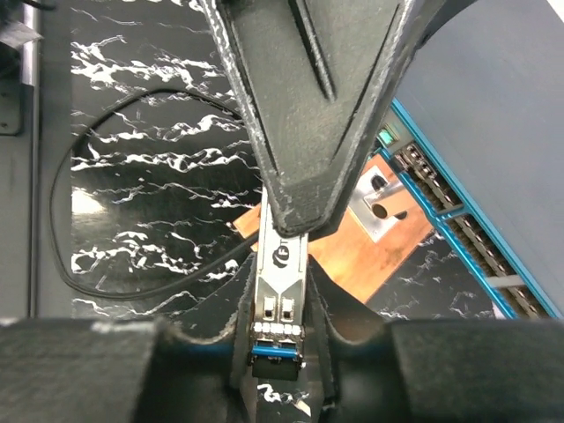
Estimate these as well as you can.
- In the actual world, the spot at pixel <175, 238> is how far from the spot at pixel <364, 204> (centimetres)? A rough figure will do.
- That's roughly 31 centimetres.
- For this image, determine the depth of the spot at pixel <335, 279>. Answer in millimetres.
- It's 528 millimetres away.
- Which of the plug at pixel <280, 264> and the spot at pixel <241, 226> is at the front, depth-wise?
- The plug at pixel <280, 264> is the nearer one.
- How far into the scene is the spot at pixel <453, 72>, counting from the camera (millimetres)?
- 270 millimetres from the camera.
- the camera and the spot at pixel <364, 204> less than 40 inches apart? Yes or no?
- Yes.
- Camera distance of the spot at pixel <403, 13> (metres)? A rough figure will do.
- Around 0.08 metres.
